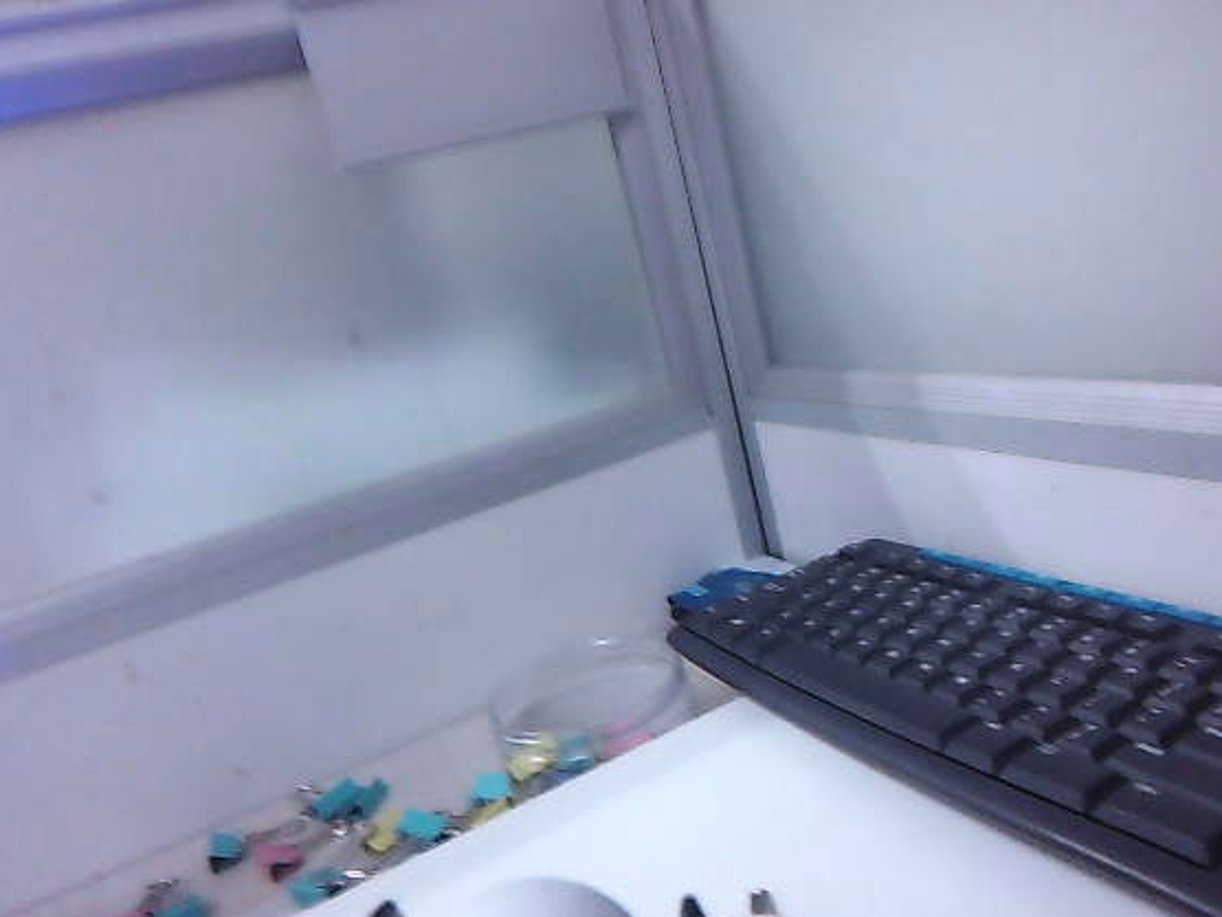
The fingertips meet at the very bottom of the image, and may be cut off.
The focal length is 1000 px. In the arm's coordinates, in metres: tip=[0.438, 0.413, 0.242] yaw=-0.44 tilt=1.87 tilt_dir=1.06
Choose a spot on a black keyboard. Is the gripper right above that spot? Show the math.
Black keyboard: at (1148, 737)
Going straight down, the gripper lands at: (547, 913)
Gap right in the picture: about 0.148 m
Gap up in the picture: about 0.212 m
Picture right, in the arm's axes = (cos(yaw), sin(yaw)) = (cos(-0.44), sin(-0.44)) = (0.905, -0.426)
Picture up, in the arm's axes = (-sin(yaw), cos(yaw)) = (0.426, 0.905)
Move = gap right * picture right + gap up * picture up = 0.148 * (0.905, -0.426) + 0.212 * (0.426, 0.905) = (0.224, 0.129) m
New position = tip + move = (0.438, 0.413) + (0.224, 0.129) = (0.662, 0.542) m
Distance to move = sqrt(0.224^2 + 0.129^2) = 0.258 m
Lined up (within 0.02 m)? 0.258 >= 0.02, so no
